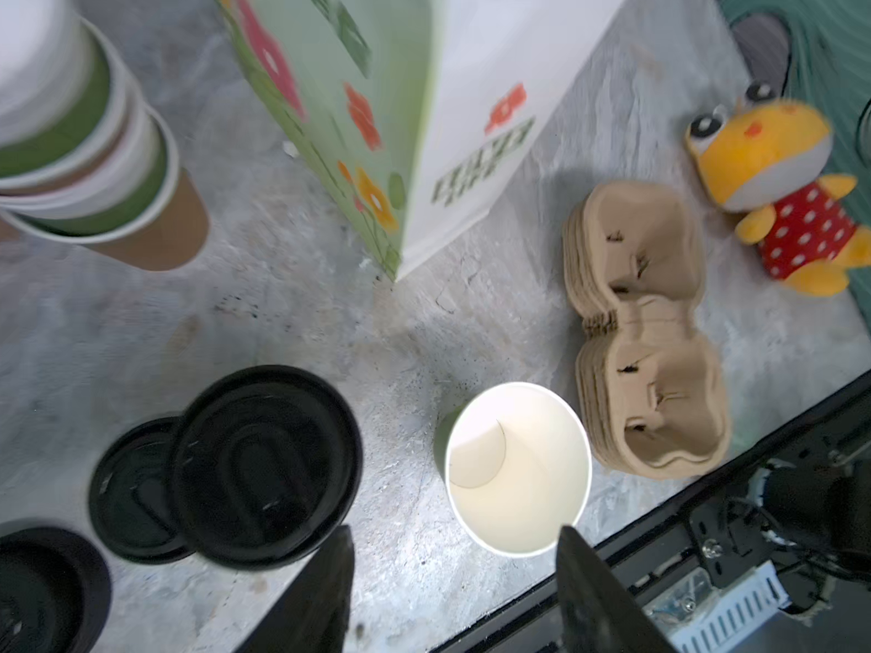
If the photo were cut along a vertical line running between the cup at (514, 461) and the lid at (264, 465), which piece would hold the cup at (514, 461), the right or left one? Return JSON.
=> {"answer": "right"}
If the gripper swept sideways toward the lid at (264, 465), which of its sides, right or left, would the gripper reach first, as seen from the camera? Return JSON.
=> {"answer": "right"}
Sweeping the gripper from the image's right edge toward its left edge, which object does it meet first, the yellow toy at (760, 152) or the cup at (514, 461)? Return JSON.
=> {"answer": "the yellow toy"}
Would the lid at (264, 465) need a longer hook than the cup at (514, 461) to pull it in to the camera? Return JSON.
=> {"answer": "no"}
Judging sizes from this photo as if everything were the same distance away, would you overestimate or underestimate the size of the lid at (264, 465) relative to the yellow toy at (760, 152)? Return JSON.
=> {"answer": "overestimate"}
